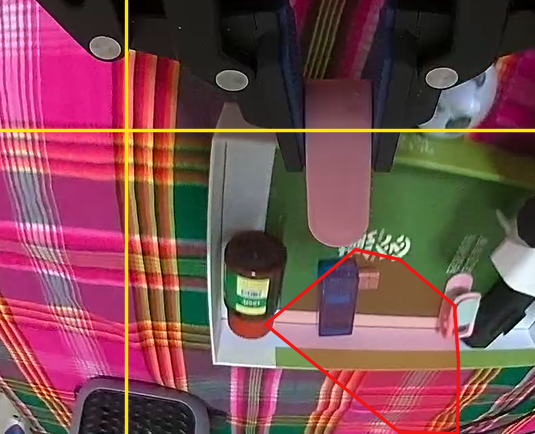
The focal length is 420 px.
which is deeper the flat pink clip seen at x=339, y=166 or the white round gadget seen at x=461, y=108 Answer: Of the flat pink clip seen at x=339, y=166 and the white round gadget seen at x=461, y=108, the more distant from the viewpoint is the white round gadget.
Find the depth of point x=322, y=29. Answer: In camera coordinates, point x=322, y=29 has a depth of 154 mm.
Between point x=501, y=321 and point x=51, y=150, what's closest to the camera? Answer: Between point x=501, y=321 and point x=51, y=150, the one that comes first in depth is point x=51, y=150.
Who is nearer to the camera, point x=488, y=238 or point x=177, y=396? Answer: Of point x=488, y=238 and point x=177, y=396, nearest the camera position is point x=488, y=238.
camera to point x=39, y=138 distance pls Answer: From where the picture was taken, point x=39, y=138 is about 183 mm away.
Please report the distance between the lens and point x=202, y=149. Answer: Point x=202, y=149 lies at roughly 188 mm from the camera.
